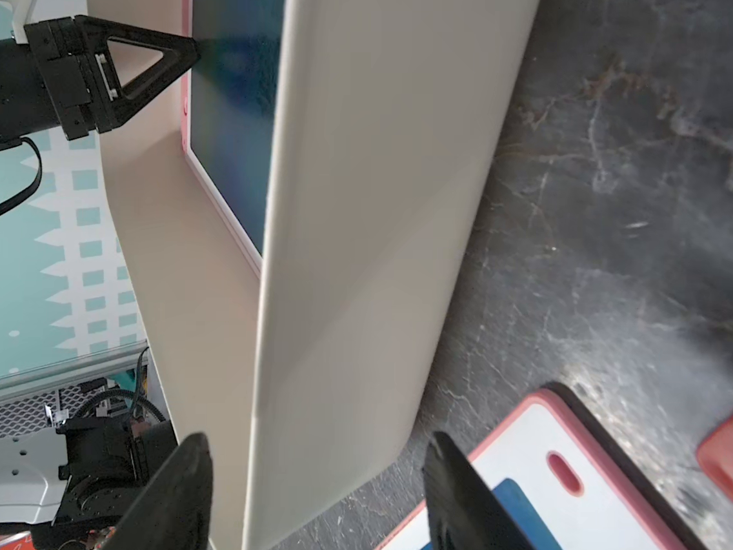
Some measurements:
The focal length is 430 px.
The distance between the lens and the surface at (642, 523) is 12.0cm.
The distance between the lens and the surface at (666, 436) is 11.2cm.
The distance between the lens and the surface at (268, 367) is 10.2cm.
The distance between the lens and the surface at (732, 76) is 8.8cm.
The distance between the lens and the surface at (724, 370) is 10.0cm.
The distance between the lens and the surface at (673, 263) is 10.2cm.
